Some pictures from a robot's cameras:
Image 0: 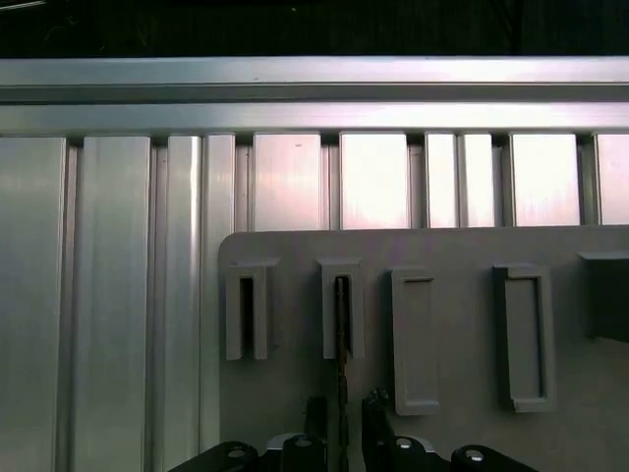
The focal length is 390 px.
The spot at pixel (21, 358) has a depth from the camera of 17.1 cm.
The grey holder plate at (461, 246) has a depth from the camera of 16.9 cm.
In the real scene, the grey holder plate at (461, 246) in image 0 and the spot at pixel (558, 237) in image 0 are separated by 4.4 cm, point to point.
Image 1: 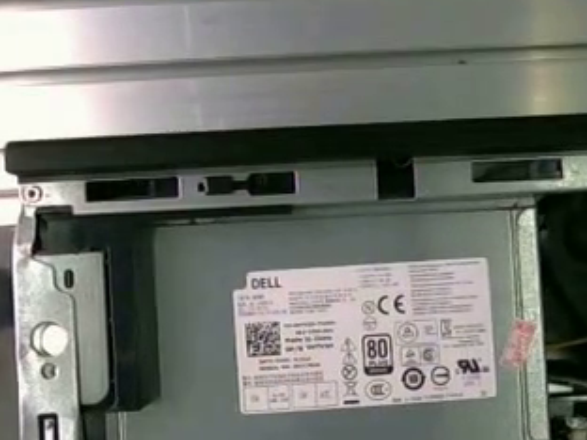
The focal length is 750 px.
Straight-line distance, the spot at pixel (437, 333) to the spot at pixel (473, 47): 21.8 cm.
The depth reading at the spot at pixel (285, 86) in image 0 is 17.9 cm.
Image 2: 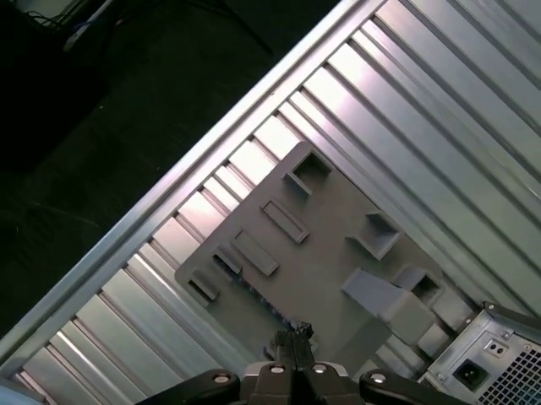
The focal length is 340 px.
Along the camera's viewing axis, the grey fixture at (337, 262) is 36.3 cm out.
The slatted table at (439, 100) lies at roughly 38.0 cm from the camera.
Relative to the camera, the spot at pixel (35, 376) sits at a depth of 35.9 cm.
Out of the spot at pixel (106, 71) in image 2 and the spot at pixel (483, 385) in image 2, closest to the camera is the spot at pixel (483, 385) in image 2.
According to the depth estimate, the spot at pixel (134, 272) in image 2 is 36.8 cm from the camera.
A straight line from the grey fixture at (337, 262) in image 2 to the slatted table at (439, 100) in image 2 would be 21.9 cm long.
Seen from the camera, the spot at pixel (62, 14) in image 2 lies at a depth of 106.2 cm.
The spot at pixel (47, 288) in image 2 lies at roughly 114.9 cm from the camera.
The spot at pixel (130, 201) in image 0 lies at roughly 17.6 cm from the camera.
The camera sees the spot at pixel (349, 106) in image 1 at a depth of 39.0 cm.
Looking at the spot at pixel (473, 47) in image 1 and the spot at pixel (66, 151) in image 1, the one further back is the spot at pixel (473, 47) in image 1.
